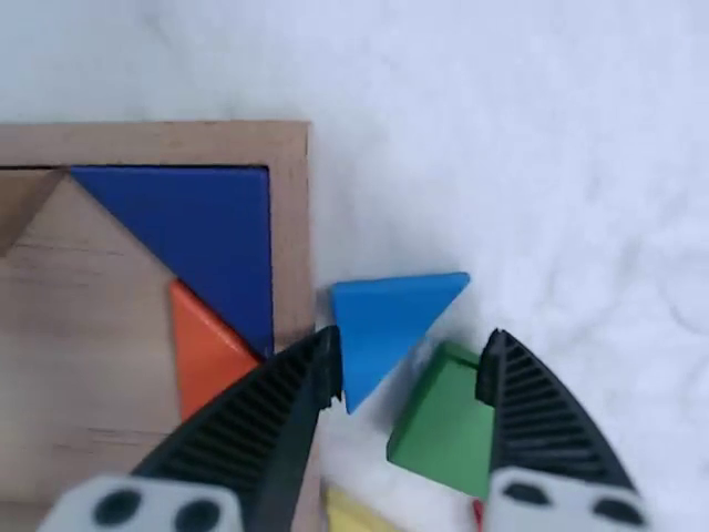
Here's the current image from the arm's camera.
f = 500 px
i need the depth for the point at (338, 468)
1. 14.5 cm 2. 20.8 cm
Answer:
1.
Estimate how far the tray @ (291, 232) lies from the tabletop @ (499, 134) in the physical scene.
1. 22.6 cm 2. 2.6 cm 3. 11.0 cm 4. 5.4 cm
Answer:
4.
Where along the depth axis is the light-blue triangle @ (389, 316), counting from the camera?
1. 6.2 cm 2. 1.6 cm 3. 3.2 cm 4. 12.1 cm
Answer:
4.
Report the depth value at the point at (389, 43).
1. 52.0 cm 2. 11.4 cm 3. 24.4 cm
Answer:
2.
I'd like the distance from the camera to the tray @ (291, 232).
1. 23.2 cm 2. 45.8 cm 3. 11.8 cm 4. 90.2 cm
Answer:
3.
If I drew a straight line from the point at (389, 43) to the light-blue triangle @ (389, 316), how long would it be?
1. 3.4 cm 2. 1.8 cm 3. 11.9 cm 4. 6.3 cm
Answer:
4.
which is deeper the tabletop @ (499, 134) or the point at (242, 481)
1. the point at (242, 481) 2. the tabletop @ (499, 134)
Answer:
2.
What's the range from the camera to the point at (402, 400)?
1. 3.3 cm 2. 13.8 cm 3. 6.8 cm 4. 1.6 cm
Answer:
2.
